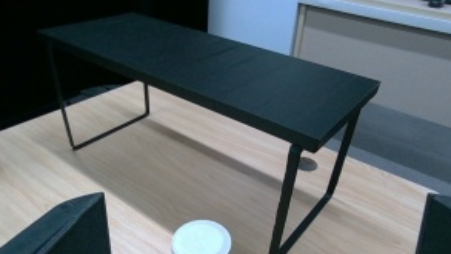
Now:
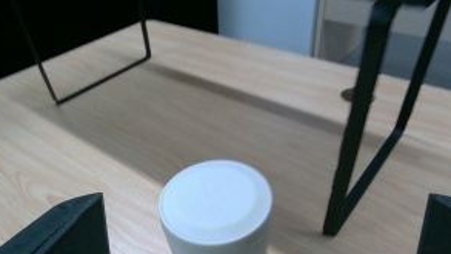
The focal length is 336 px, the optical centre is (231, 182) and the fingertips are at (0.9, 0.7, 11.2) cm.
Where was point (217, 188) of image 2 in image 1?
[202, 236]
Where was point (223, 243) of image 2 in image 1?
out of view
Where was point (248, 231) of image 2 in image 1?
out of view
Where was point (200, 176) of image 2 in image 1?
[194, 224]
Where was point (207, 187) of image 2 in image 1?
[196, 235]
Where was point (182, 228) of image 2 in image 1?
out of view
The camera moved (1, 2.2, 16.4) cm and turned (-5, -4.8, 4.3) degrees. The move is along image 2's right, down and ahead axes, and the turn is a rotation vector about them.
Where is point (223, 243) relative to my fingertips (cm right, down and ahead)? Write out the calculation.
In image 1: out of view, so can't triangulate
Estimated depth ≈ 18.1 cm
Right of the camera = (x - centre x) × depth / focal length = (223 - 231) × 18.1 / 336 = -0.4 cm
Down from the camera = (y - centre y) × depth / focal length = (243 - 182) × 18.1 / 336 = 3.3 cm
From the fingertips = (right, down, depth) - fingertips = (-0.4, 3.3, 18.1) - (0.9, 0.7, 11.2) = (-1.3, 2.6, 6.9) cm
Between the fingers? no
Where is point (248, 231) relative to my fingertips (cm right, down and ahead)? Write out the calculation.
In image 1: out of view, so can't triangulate
Estimated depth ≈ 18.4 cm
Right of the camera = (x - centre x) × depth / focal length = (248 - 231) × 18.4 / 336 = 0.9 cm
Down from the camera = (y - centre y) × depth / focal length = (231 - 182) × 18.4 / 336 = 2.7 cm
From the fingertips = (right, down, depth) - fingertips = (0.9, 2.7, 18.4) - (0.9, 0.7, 11.2) = (0.0, 2.0, 7.2) cm
Between the fingers? no
